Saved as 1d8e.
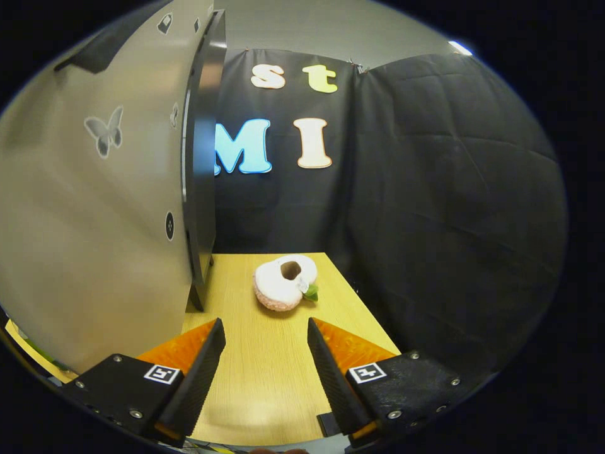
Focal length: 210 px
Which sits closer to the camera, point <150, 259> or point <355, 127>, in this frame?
point <150, 259>
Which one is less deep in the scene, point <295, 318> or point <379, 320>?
point <295, 318>
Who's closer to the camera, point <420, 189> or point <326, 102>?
point <420, 189>
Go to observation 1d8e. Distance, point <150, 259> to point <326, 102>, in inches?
approximately 43.3in
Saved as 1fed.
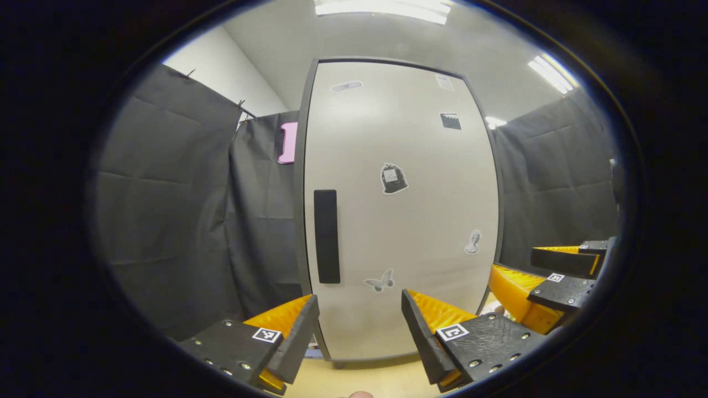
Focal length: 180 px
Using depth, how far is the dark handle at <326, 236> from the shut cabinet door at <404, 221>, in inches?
approximately 4.8in
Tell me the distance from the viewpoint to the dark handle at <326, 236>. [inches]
approximately 9.4in
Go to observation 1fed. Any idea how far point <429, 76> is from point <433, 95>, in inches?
approximately 3.3in
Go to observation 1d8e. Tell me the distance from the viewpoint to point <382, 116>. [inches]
approximately 30.3in
